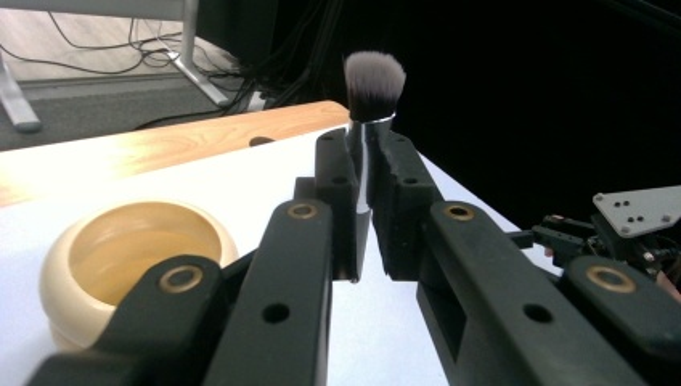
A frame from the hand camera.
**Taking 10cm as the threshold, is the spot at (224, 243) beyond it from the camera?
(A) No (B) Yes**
B

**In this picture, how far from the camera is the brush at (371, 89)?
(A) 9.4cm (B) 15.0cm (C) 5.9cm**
A

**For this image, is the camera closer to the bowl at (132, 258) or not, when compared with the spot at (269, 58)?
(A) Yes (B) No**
A

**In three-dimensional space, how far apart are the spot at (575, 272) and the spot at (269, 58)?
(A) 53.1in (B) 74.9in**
B

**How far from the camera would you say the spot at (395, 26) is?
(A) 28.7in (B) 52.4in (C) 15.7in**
B

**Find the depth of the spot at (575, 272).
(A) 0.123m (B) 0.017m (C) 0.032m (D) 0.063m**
D

